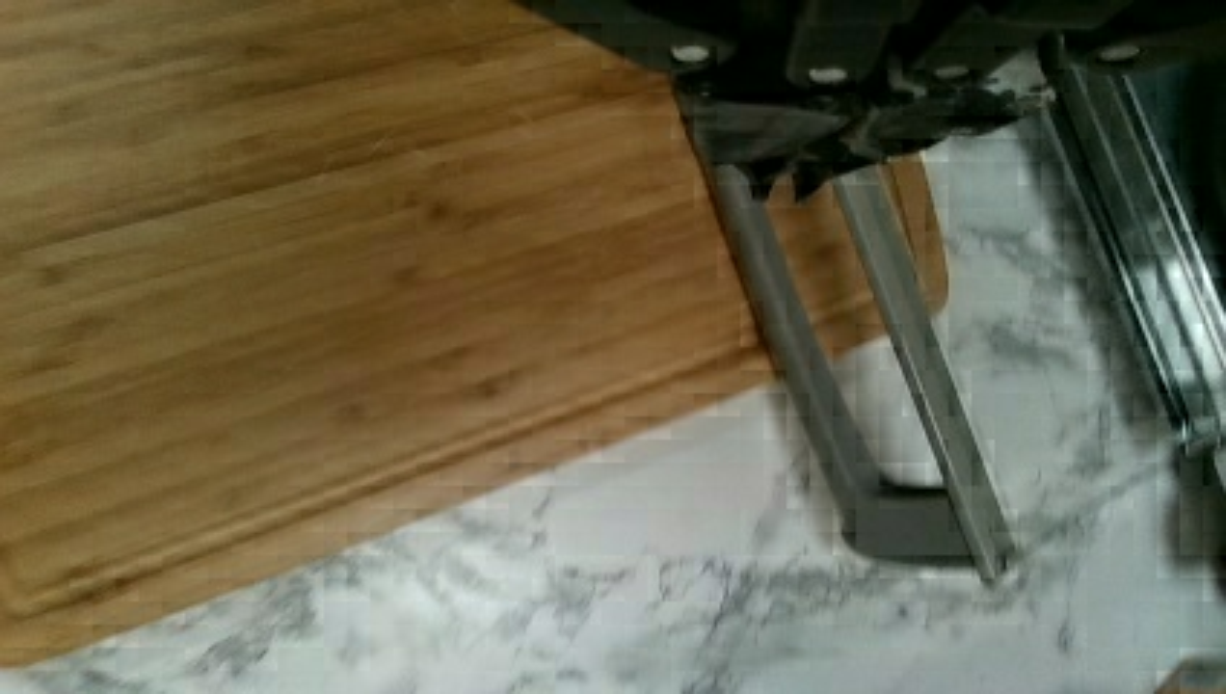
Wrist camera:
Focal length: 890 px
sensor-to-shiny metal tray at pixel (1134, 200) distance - 416 millimetres
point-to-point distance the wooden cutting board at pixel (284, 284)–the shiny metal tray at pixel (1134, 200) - 376 millimetres
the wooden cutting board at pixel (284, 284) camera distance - 337 millimetres
